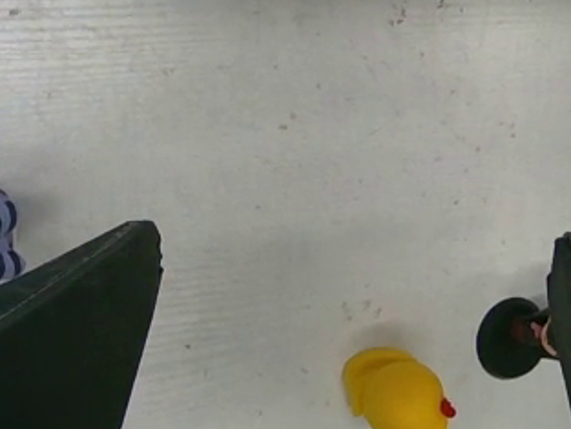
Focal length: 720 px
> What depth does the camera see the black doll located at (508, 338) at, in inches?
15.6 in
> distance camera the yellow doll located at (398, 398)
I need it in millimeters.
333 mm
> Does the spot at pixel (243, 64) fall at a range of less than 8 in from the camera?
no
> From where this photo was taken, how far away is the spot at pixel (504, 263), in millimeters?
393 mm
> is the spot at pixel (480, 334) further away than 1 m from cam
no
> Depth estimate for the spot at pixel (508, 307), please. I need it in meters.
0.396 m
